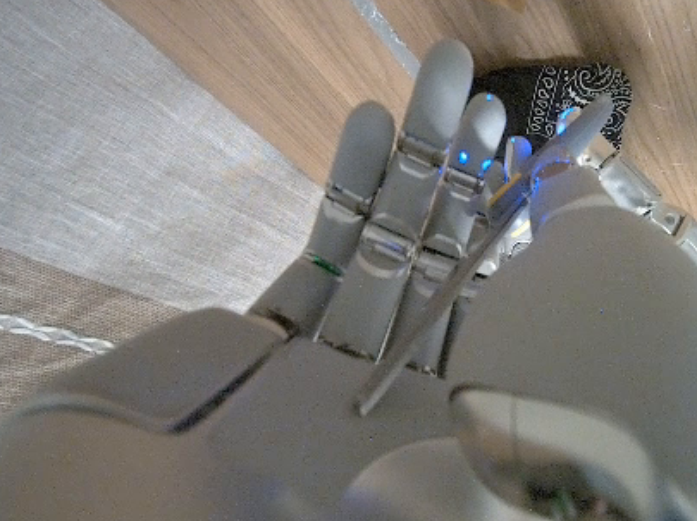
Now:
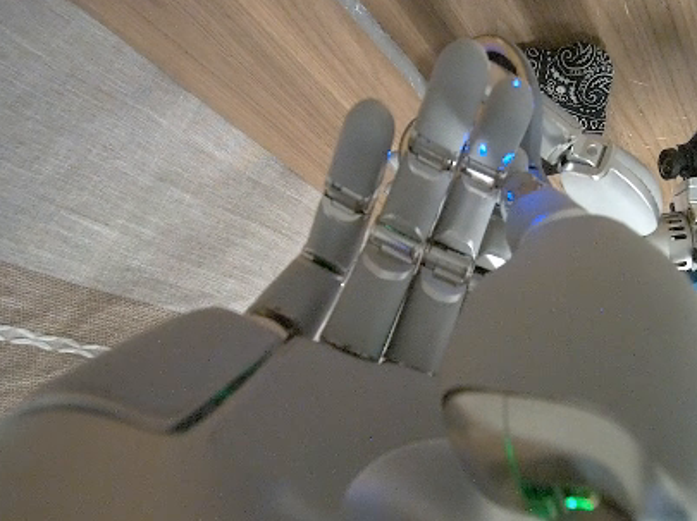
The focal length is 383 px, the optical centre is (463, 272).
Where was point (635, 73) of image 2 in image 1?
[655, 96]
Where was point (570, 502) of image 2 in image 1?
moved
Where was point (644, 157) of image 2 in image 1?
[659, 181]
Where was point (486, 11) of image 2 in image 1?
[504, 26]
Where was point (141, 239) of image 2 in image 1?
[146, 233]
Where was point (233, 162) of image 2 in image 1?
[242, 159]
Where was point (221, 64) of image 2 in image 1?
[235, 62]
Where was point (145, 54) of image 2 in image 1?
[160, 47]
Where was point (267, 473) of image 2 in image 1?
on the gripper
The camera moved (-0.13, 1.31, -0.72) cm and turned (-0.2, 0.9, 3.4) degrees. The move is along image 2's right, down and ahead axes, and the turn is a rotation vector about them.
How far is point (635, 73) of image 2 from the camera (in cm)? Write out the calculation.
In image 1: (655, 96)
Lens distortion: small, but non-square pixels can throw off triangulation
Depth ≈ 33.3 cm
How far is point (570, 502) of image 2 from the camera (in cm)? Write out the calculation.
In image 1: it moved, so can't triangulate
Depth ≈ 4.9 cm
